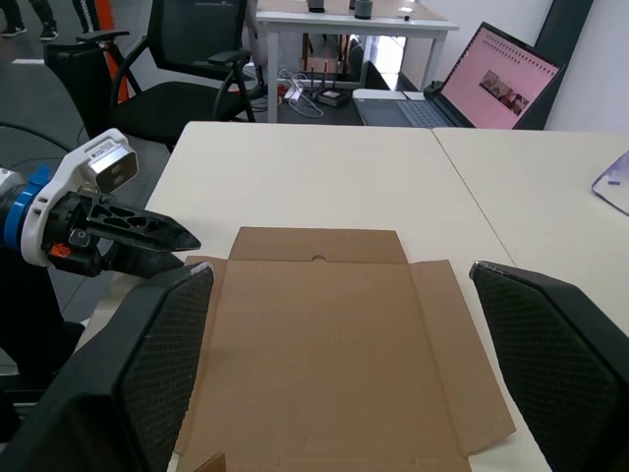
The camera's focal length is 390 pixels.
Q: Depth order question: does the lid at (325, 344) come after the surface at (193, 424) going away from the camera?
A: Yes
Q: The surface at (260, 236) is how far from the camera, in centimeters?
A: ~41.1 centimeters
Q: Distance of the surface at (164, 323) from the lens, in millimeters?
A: ~70 millimeters
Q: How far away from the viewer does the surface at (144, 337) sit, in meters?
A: ~0.063 meters
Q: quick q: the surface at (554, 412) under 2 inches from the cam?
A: No
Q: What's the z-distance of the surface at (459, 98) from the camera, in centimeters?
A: ~106.7 centimeters
